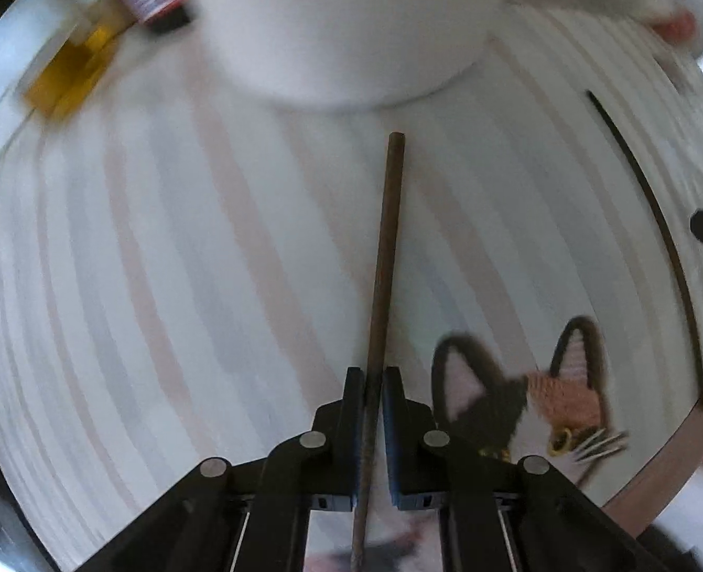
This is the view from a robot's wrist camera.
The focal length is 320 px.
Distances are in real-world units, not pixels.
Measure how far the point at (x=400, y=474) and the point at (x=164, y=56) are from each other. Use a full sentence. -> The 3D distance between the point at (x=400, y=474) and the point at (x=164, y=56) comes to 25.6 cm.
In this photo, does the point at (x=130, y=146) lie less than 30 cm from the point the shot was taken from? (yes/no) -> yes
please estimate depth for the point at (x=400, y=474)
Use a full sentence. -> The point at (x=400, y=474) is at a depth of 6.6 cm.
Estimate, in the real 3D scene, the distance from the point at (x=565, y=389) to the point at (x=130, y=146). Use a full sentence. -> The 3D distance between the point at (x=565, y=389) and the point at (x=130, y=146) comes to 26.9 cm.
